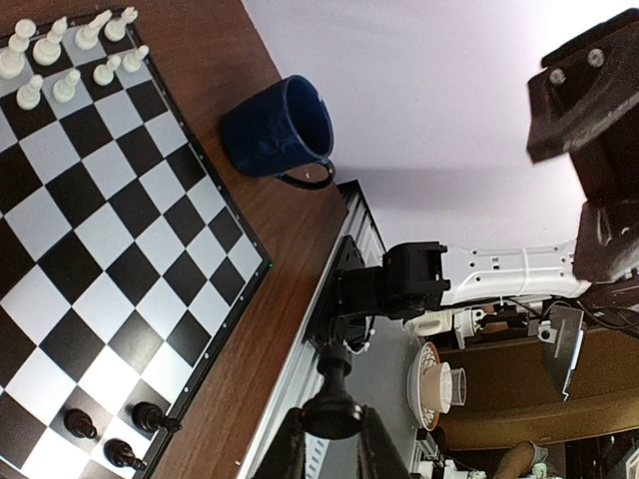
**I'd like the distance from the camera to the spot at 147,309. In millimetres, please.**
198

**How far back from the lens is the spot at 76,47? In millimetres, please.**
159

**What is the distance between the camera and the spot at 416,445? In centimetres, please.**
66.0

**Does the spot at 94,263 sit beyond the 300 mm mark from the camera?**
No

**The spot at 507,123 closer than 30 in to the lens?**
Yes

